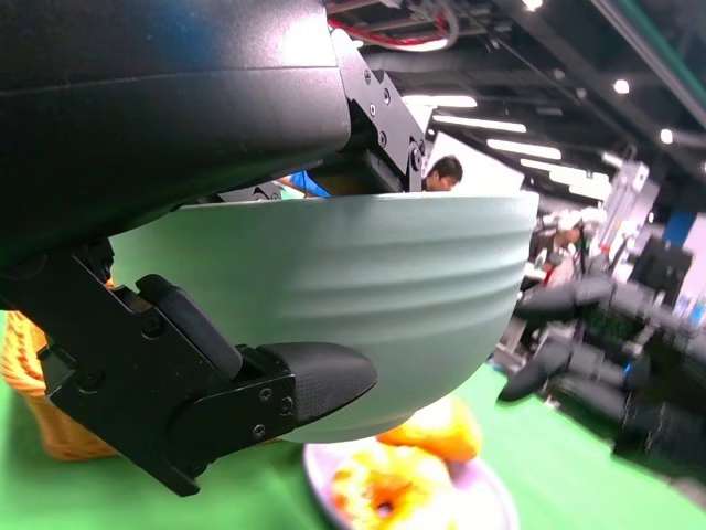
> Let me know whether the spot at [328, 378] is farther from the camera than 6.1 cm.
yes
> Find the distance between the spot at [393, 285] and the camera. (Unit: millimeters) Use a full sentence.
Measured from the camera, the spot at [393, 285] is 105 mm away.
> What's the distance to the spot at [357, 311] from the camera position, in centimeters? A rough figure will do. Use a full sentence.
Measured from the camera, the spot at [357, 311] is 10 cm away.
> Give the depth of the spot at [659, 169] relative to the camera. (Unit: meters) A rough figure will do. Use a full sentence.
The camera is separated from the spot at [659, 169] by 5.43 m.
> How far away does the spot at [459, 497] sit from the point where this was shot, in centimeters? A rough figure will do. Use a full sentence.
The spot at [459, 497] sits 40 cm from the camera.
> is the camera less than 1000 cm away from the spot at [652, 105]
yes
